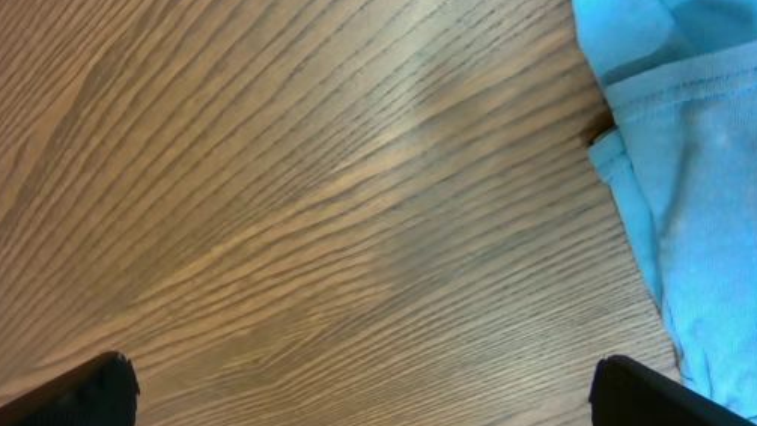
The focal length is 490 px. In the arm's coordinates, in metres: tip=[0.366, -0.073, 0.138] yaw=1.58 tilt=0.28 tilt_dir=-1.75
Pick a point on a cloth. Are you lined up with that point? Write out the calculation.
Cloth: at (714, 8)
Where the gripper would land: (450, 165)
Gap right in the image ≈ 0.090 m
Gap up in the image ≈ 0.068 m
Image right, in the arm's axes = (cos(yaw), sin(yaw)) = (cos(1.58), sin(1.58)) = (-0.009, 1.000)
Image up, in the arm's axes = (-sin(yaw), cos(yaw)) = (-1.000, -0.009)
Move = gap right · image right + gap up · image up = 0.090 · (-0.009, 1.000) + 0.068 · (-1.000, -0.009) = (-0.069, 0.089) m
Target = tip + move = (0.366, -0.073) + (-0.069, 0.089) = (0.297, 0.016) m
Distance to move = √((-0.069)² + 0.089²) = 0.113 m
Lined up (within 0.02 m)? 0.113 ≥ 0.02, so no
